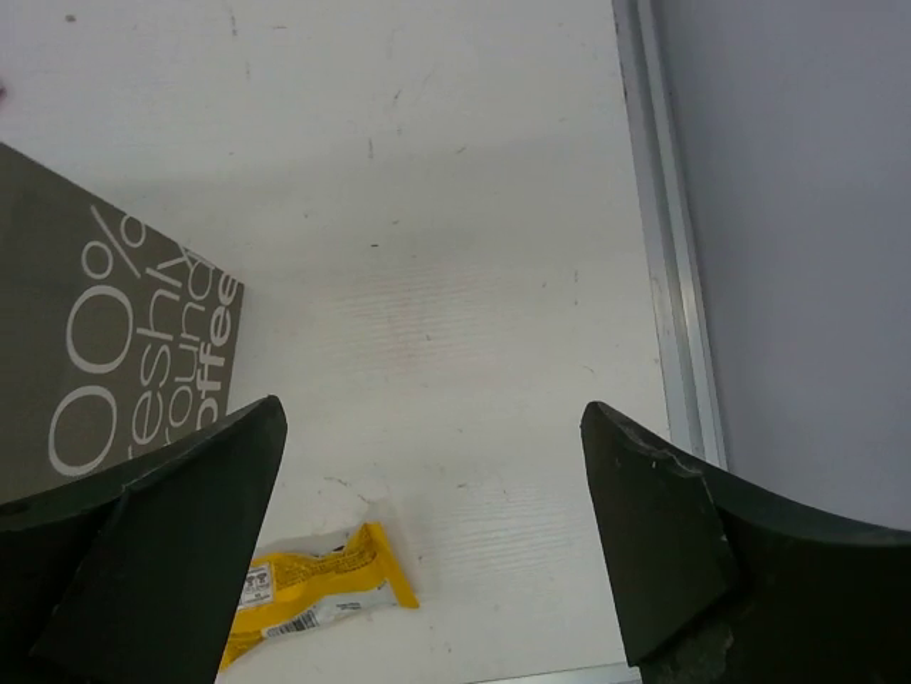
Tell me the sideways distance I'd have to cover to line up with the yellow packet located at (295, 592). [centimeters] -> Should be 9.3 cm left.
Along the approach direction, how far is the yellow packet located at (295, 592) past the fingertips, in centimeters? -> Approx. 1.8 cm.
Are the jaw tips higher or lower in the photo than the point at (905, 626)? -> The jaw tips are higher in the photo.
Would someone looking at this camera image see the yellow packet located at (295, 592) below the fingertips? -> Yes.
